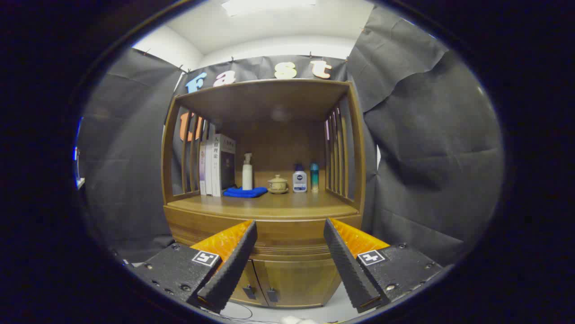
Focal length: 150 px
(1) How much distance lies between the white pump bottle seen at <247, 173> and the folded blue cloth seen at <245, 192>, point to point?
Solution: Looks like 12.4 cm.
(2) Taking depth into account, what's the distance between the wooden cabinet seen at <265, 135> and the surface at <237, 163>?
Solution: roughly 21.0 cm
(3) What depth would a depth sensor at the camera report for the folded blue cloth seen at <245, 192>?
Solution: 52.3 cm from the camera.
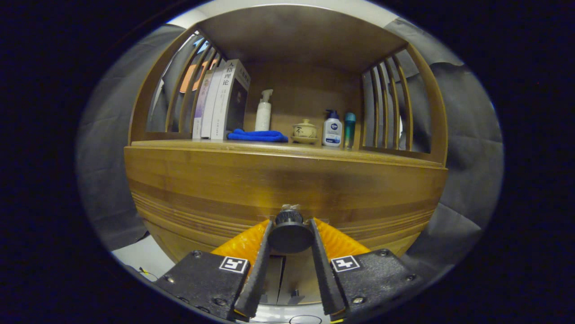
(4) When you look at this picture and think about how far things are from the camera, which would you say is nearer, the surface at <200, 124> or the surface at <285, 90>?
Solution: The surface at <200, 124> is the nearer one.
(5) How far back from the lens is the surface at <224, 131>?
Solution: The camera is 32.6 cm from the surface at <224, 131>.
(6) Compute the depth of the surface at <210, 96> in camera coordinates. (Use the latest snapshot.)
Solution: Its depth is about 30.3 cm.
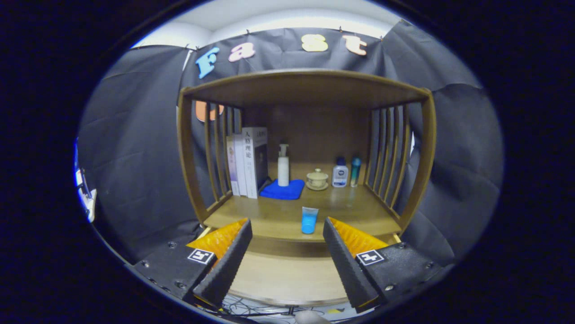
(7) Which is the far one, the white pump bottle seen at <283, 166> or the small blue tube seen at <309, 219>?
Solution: It would be the white pump bottle.
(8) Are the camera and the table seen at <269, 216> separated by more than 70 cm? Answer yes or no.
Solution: no
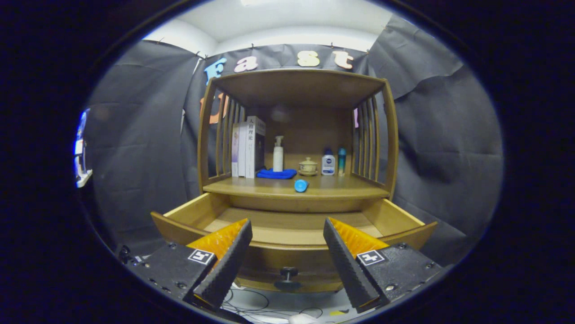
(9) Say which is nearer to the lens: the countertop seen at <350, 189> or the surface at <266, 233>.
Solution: That's the surface at <266, 233>.
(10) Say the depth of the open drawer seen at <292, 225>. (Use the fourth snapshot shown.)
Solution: About 37.0 cm from the camera.
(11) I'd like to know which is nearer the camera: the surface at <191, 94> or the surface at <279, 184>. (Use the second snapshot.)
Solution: It's the surface at <279, 184>.
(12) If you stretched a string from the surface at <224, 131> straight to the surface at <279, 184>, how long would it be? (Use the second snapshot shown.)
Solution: About 26.9 cm.
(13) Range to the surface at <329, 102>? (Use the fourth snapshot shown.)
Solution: The surface at <329, 102> sits about 56.3 cm away.
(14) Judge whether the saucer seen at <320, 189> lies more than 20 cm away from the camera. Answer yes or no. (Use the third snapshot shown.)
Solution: yes
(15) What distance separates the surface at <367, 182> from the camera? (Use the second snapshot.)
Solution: Looks like 14.7 cm.
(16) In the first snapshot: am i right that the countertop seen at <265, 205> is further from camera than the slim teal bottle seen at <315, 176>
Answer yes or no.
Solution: no
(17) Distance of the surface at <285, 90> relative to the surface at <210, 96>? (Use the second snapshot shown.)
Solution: I'd say 28.3 cm.
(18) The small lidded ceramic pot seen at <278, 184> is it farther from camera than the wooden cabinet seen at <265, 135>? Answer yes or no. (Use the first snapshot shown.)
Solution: no
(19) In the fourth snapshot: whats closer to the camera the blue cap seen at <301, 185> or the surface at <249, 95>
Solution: I'd say the blue cap seen at <301, 185>.
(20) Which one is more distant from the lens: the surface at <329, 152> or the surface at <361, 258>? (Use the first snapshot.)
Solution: The surface at <329, 152> lies farther out.
